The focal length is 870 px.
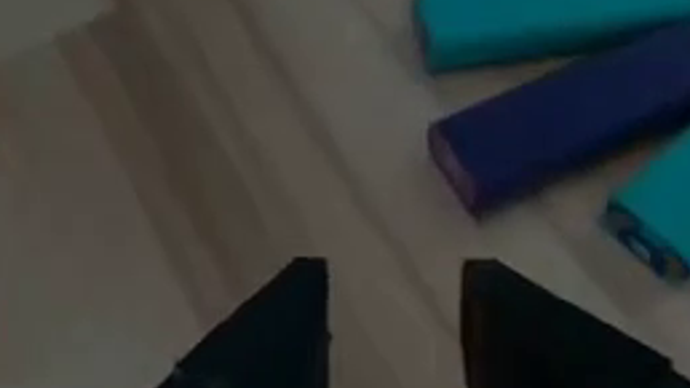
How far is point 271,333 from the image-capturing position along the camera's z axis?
3.18 inches

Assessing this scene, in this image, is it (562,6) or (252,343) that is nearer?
(252,343)

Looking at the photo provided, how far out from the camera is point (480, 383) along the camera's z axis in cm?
9.7

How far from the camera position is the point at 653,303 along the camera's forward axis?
20.7 cm

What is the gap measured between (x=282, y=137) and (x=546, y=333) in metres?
0.155

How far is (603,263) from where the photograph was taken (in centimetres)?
21.2

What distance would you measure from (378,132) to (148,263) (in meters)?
0.069

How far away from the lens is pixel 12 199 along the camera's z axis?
0.729ft

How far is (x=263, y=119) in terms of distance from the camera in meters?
0.234

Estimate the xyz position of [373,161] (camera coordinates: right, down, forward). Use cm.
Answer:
(0.7, -0.9, 22.7)

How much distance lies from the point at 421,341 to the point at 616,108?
0.248 feet

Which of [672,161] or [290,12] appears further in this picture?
[290,12]

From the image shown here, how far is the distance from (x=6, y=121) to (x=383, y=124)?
103 mm

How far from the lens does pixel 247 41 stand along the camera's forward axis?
0.247 metres

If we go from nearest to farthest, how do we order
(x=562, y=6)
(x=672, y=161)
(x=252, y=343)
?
1. (x=252, y=343)
2. (x=672, y=161)
3. (x=562, y=6)

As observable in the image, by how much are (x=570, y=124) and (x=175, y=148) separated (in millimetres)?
102

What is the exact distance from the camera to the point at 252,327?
8.2cm

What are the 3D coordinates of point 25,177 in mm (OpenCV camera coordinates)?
(-85, -4, 225)

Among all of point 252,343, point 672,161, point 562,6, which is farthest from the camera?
point 562,6

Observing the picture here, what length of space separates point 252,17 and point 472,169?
85 millimetres

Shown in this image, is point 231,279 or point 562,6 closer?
point 231,279

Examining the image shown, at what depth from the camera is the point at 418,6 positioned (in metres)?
0.236

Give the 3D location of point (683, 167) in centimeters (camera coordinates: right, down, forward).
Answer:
(8.0, -0.7, 20.8)
